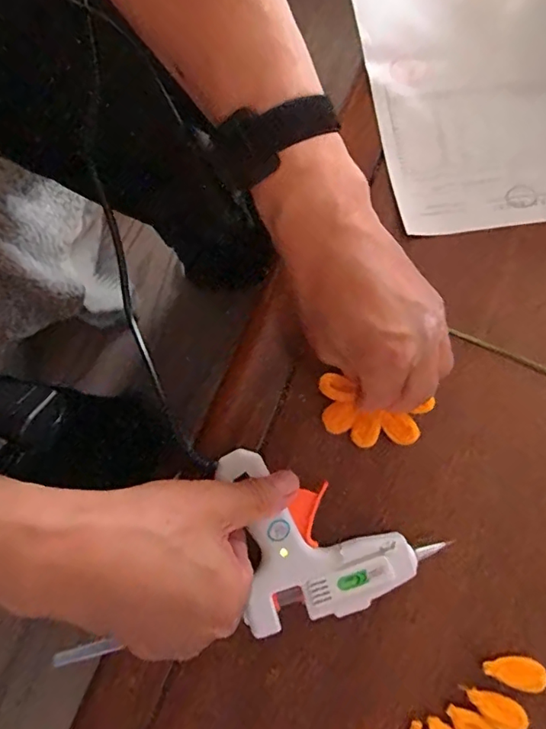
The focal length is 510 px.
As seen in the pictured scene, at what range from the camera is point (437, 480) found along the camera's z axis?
13.96 inches

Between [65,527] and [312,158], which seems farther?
[312,158]

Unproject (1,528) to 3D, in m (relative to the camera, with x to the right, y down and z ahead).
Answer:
(-0.120, 0.072, 0.231)

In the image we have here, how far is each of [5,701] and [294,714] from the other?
0.576 m

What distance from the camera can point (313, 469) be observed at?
1.175ft

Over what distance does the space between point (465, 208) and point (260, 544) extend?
290 millimetres

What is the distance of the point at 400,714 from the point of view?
33.7cm

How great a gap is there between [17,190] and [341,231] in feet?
1.233

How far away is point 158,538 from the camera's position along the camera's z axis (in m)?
0.251

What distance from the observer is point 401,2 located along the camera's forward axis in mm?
421

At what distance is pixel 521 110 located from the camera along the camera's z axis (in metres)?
0.406

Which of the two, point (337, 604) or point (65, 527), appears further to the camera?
point (337, 604)

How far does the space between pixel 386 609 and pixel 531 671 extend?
0.336 feet

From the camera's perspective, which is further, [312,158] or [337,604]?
[337,604]

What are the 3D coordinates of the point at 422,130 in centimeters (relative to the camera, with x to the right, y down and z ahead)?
(12.0, -18.7, 39.7)

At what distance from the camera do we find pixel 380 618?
0.346 meters

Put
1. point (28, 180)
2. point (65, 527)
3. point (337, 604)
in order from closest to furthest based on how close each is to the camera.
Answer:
point (65, 527) → point (337, 604) → point (28, 180)

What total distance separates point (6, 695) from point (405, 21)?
927 mm

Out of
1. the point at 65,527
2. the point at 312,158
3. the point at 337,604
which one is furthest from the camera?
the point at 337,604

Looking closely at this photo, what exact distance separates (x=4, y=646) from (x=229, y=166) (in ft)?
2.475

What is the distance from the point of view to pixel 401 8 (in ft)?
1.379

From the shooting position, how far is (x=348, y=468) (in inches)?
14.13

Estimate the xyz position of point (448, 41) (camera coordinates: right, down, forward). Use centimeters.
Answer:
(15.1, -27.6, 42.0)
